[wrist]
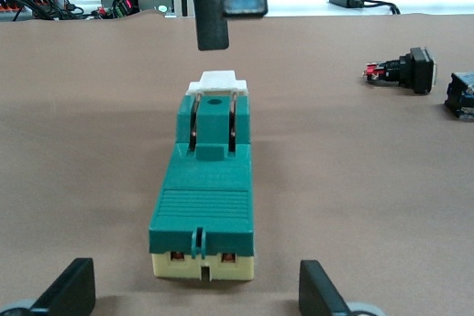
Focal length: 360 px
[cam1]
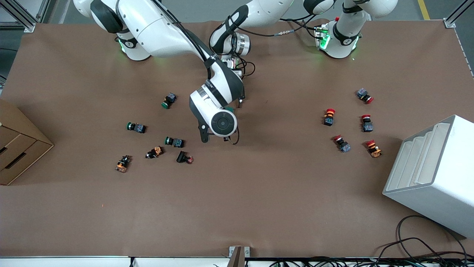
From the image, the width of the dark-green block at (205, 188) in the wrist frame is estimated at 4.3 centimeters.
